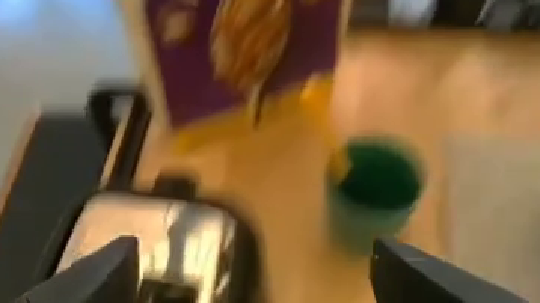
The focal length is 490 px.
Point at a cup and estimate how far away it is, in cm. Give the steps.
Pixel: (373, 199)
Edges: (344, 244), (395, 142)
Size in pixels = √((395 - 344)² + (244 - 142)²) = 114 px
True size ≈ 9.9 cm
Depth = focal length × true size / size in pixels = 490 × 9.9 / 114 = 42.6 cm
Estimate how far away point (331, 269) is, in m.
0.459
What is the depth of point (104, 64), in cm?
184.6
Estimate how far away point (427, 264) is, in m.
0.089
